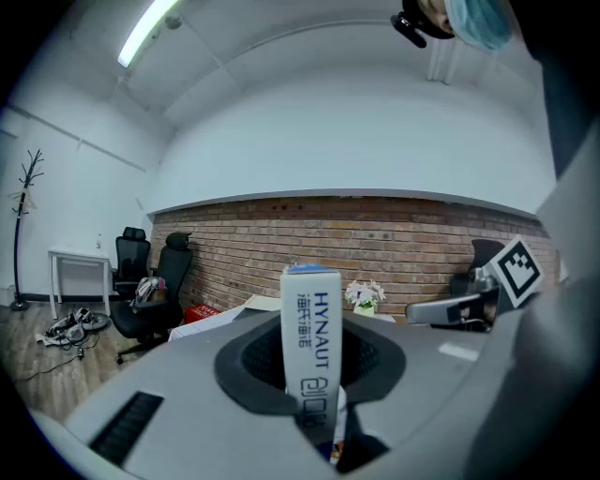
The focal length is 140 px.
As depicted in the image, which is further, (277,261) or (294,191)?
(277,261)

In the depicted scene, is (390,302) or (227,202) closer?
(390,302)

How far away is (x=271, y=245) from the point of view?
3.131 ft

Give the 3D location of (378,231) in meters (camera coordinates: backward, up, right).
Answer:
(-0.768, 0.050, 0.445)

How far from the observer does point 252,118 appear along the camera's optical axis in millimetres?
1051

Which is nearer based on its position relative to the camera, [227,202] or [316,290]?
[316,290]

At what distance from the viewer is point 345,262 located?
0.80m

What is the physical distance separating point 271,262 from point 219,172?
0.89 meters

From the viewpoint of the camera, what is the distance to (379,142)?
0.67 m

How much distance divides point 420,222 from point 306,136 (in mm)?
909

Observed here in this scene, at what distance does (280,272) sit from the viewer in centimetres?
90.5

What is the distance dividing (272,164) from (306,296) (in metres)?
1.00

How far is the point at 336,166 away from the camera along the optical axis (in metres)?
0.74

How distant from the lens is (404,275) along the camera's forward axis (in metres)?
0.69

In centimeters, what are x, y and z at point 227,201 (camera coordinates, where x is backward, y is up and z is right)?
(-105.9, 31.5, -61.1)

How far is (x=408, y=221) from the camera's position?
2.365 ft

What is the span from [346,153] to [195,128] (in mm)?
2271
